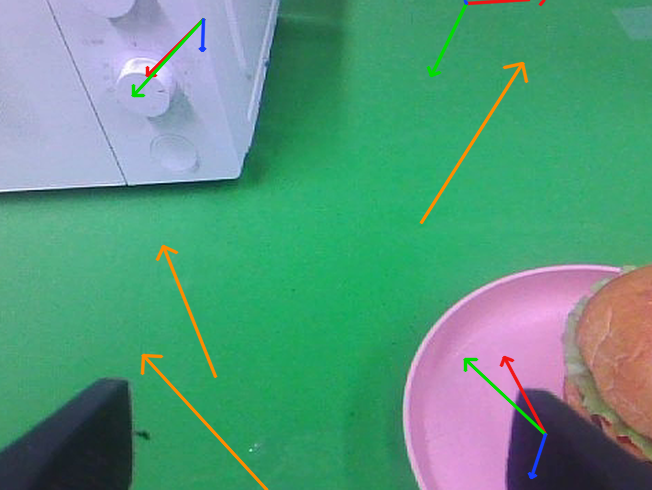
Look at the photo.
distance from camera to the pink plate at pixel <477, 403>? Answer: 38.4 cm.
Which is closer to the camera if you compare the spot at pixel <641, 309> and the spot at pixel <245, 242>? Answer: The spot at pixel <641, 309>.
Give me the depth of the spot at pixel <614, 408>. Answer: 30.8 cm.
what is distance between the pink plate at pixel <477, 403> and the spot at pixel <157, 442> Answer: 18.6 cm.
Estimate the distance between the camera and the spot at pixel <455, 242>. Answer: 47.1 cm.
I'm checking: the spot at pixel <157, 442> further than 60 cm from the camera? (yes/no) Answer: No.
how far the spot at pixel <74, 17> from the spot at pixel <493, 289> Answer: 31.0 cm.
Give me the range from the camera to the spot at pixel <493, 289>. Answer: 42.3 cm.
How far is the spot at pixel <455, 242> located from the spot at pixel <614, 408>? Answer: 18.4 cm.
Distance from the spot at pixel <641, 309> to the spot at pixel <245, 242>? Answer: 28.1 cm.
